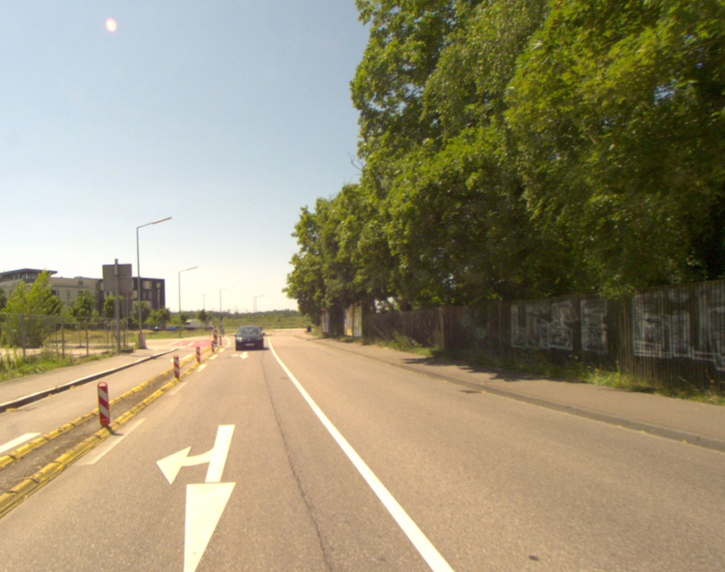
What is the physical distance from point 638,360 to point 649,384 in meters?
0.62

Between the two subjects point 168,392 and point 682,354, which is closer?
point 682,354

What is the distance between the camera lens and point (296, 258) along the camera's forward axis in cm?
4283

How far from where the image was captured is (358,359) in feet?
73.5

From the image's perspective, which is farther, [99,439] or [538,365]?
[538,365]

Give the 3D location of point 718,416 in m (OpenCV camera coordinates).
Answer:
(5.19, 2.03, 8.82)

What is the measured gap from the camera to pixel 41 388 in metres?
12.2

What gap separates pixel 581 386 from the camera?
12.0 metres

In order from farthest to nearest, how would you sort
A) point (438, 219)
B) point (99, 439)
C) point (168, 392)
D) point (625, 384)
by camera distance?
point (438, 219) > point (168, 392) > point (625, 384) > point (99, 439)

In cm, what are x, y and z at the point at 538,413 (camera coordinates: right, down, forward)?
(295, 230, 960)

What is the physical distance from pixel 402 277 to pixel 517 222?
3627 mm

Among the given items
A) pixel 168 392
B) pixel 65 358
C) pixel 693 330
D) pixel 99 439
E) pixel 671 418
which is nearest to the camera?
pixel 99 439

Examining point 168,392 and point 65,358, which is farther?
point 65,358

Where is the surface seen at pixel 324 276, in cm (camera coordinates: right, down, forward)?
(-306, -63, 3694)

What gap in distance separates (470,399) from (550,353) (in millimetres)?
4077

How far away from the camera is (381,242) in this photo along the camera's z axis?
697 inches

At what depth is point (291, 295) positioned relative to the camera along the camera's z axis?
4829 cm

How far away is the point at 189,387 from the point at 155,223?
880 inches

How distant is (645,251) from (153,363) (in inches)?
734

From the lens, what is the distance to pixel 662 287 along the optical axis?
11510 millimetres

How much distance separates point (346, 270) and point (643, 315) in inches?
819

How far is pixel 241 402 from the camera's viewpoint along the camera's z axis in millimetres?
10360

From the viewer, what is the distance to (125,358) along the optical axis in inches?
901
